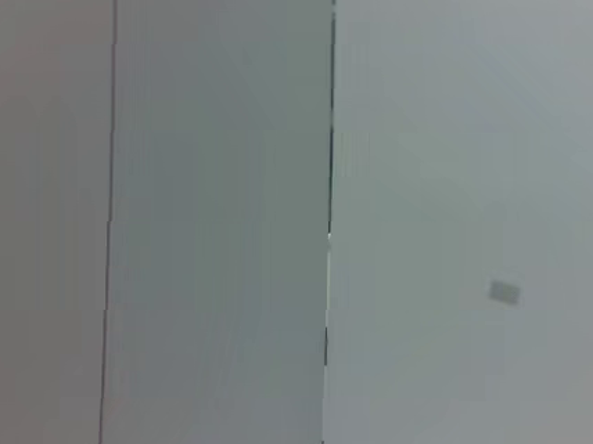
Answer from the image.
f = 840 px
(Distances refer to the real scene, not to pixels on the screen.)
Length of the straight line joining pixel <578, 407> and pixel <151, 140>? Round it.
Around 50 cm

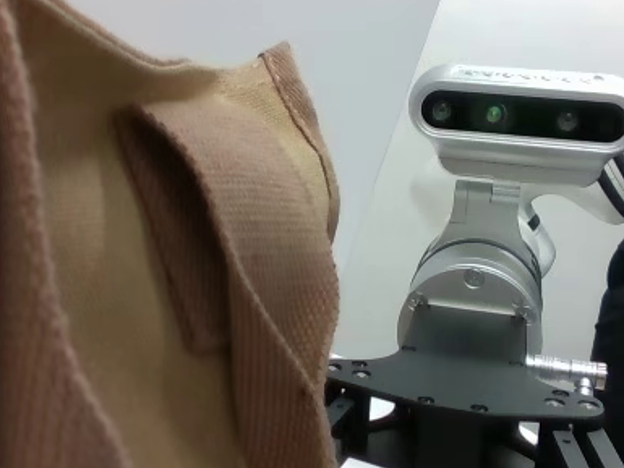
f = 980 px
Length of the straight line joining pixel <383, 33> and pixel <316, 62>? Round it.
Around 6 cm

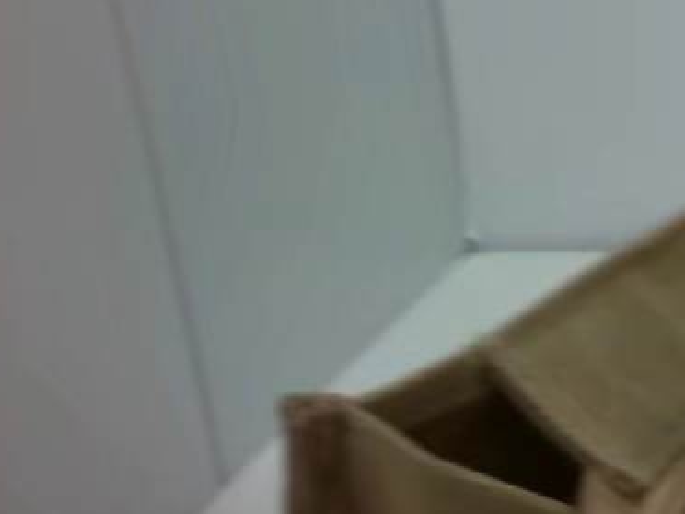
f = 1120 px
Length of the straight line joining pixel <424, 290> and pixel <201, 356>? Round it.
Around 29 cm

